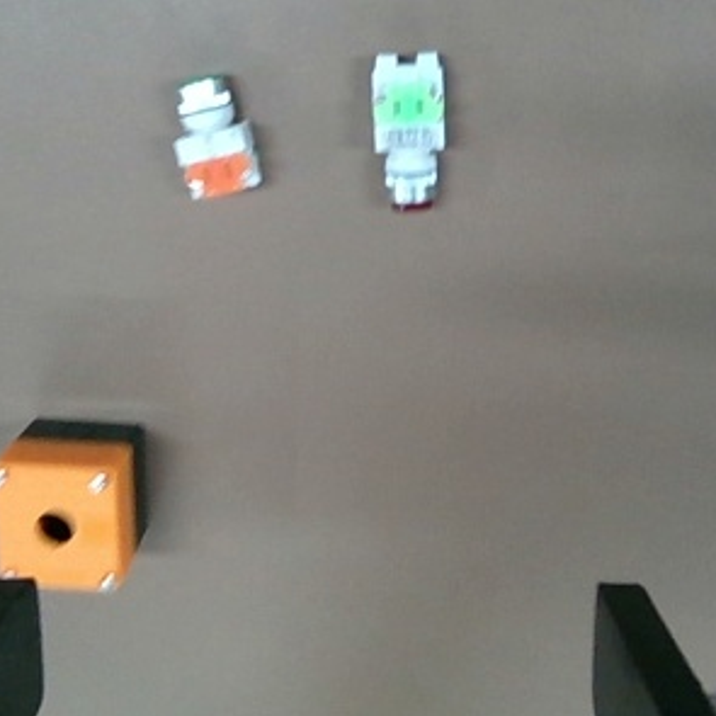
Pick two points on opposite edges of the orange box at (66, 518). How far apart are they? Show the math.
Real span ≈ 9.8 cm
Edges: (66, 421), (66, 588)
Apparent span = 588 - 421 = 167 px
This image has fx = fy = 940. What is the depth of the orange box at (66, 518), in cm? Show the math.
Depth = focal length · real span / apparent span = 940 · 9.8 / 167 = 55.2 cm
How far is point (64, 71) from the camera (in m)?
0.521
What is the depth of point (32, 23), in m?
0.515
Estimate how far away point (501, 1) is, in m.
0.506
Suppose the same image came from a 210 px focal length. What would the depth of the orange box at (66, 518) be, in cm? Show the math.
Depth = focal length · real span / apparent span = 210 · 9.8 / 167 = 12.3 cm
